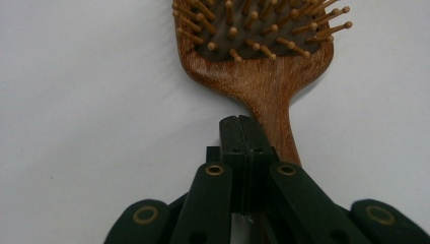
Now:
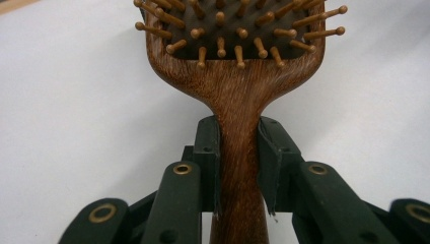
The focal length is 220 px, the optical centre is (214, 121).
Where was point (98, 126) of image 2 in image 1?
[103, 35]
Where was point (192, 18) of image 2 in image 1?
moved
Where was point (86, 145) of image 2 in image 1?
[92, 61]
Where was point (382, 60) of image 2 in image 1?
out of view
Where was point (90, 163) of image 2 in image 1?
[103, 85]
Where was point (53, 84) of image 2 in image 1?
out of view
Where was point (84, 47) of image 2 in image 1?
out of view
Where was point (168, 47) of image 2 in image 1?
moved
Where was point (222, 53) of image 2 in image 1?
moved
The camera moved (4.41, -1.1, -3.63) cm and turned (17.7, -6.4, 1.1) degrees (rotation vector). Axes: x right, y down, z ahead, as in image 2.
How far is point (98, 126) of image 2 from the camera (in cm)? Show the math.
Same point in image 1: (103, 35)
Lens distortion: small
Without the rotation = (103, 35) rotated by (-17.7, 6.4, -1.1) degrees = (137, 111)
Parallax in x = 137 - 98 = 39 px
Pixels from centre = 137 - 214 = -77 px
Depth = (focal length * move right - pixels from centre * move ahead) / parallax = (220 * 4.41 - (-77) * (-3.63)) / 39 = (970.2 - 279.51) / 39 = 690.69 / 39 = 17.7 cm
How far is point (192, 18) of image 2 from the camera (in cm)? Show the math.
Same point in image 1: it moved, so can't triangulate
Estimated depth: about 8.3 cm
